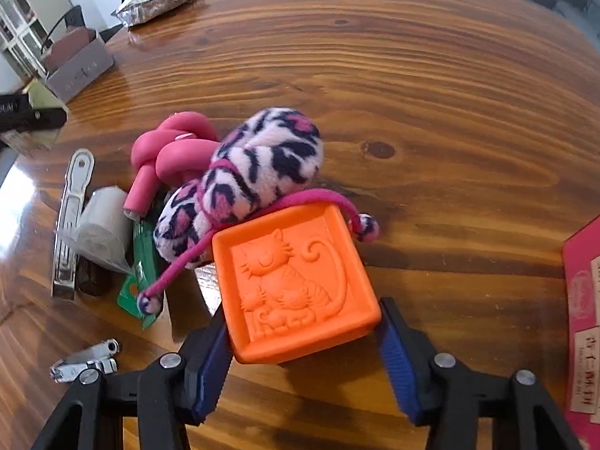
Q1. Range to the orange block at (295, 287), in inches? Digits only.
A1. 4.0

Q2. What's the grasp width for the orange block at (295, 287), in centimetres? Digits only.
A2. 5.2

